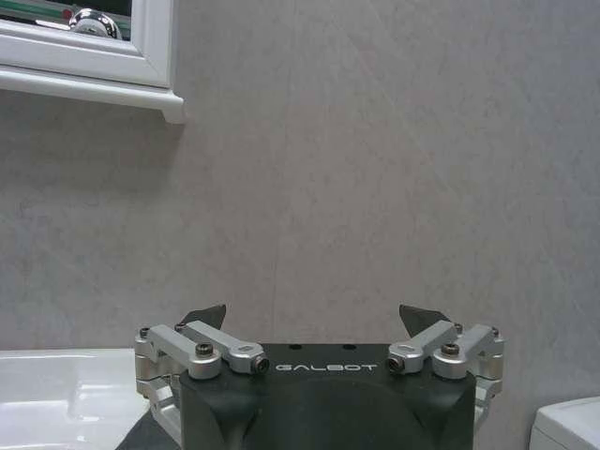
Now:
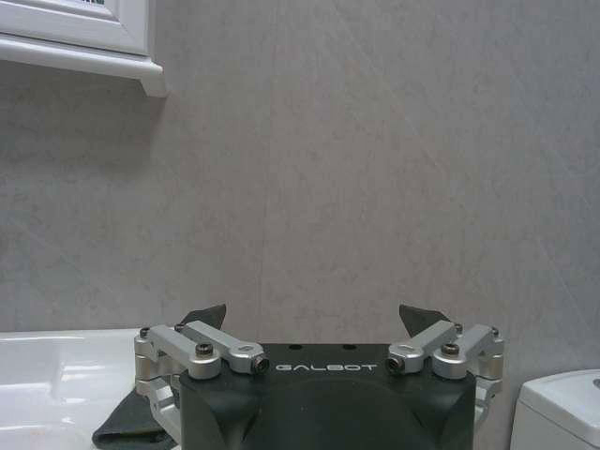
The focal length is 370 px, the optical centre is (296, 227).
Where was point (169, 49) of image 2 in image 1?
[188, 79]
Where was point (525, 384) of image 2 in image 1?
[540, 410]
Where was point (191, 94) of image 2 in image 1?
[209, 121]
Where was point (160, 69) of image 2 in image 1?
[181, 101]
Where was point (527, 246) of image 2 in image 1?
[540, 268]
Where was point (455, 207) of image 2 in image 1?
[466, 230]
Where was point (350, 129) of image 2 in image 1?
[362, 154]
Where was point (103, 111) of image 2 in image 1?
[125, 137]
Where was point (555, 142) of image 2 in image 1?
[567, 165]
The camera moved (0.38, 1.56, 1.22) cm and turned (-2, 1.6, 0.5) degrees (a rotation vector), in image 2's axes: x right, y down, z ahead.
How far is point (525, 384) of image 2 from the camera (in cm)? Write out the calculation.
Match in image 1: (540, 410)
Lens distortion: small
Corrected for the turn = (540, 410) rotated by (2, -1.6, -0.5) degrees = (523, 389)
Shift in y = 389 - 384 = 5 px, too small to triangulate
Estimated depth ≈ 80.5 cm
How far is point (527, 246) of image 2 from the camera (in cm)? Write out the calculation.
Match in image 1: (540, 268)
Lens distortion: small
Corrected for the turn = (540, 268) rotated by (2, -1.6, -0.5) degrees = (525, 252)
Shift in y = 252 - 246 = 6 px, too small to triangulate
Estimated depth ≈ 76.6 cm
